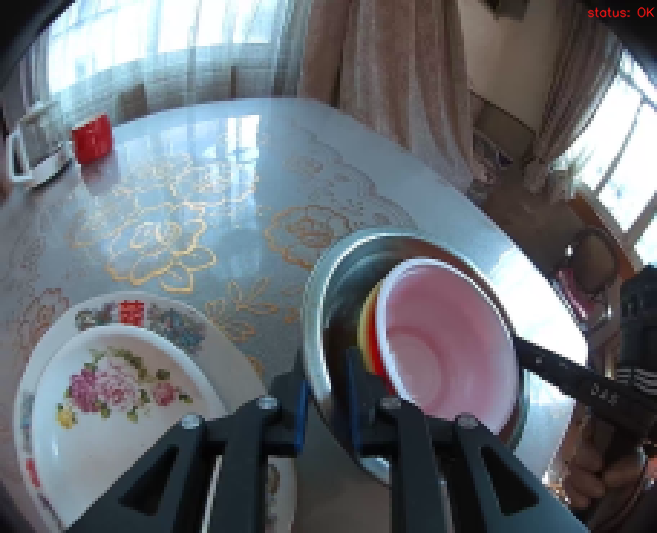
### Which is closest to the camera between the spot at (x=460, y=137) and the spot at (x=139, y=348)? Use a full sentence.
Comparing the spot at (x=460, y=137) and the spot at (x=139, y=348), the smaller distance from the camera belongs to the spot at (x=139, y=348).

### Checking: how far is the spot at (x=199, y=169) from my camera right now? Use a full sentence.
The picture puts the spot at (x=199, y=169) at a depth of 290 millimeters.

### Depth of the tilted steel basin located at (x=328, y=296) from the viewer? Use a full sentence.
The tilted steel basin located at (x=328, y=296) lies at roughly 127 millimeters from the camera.

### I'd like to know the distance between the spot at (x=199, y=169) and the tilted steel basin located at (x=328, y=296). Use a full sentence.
The spot at (x=199, y=169) and the tilted steel basin located at (x=328, y=296) sit about 292 millimeters from each other.

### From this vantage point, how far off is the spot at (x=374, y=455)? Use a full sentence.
Judging by eye, the spot at (x=374, y=455) is 64 millimeters from the camera.

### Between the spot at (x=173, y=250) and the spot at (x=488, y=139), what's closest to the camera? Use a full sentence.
When the spot at (x=173, y=250) and the spot at (x=488, y=139) are compared by distance to the camera, the closer is the spot at (x=173, y=250).

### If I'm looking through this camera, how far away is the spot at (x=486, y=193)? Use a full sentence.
The spot at (x=486, y=193) is at a depth of 1636 millimeters.

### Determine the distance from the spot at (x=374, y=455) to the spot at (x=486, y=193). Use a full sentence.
Between the spot at (x=374, y=455) and the spot at (x=486, y=193), the distance is 2177 millimeters.

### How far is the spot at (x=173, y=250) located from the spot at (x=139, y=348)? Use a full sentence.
The segment joining the spot at (x=173, y=250) and the spot at (x=139, y=348) has a length of 116 millimeters.

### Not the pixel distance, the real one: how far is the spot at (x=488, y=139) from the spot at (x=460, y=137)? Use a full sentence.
The actual distance between the spot at (x=488, y=139) and the spot at (x=460, y=137) is close to 749 millimeters.

